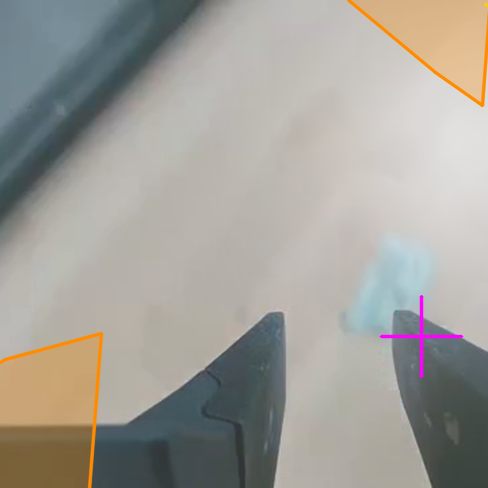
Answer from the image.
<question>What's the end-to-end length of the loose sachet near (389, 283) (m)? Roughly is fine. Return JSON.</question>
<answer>{"result_m": 0.06}</answer>
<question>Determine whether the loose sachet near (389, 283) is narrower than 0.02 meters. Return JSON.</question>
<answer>{"result": false}</answer>
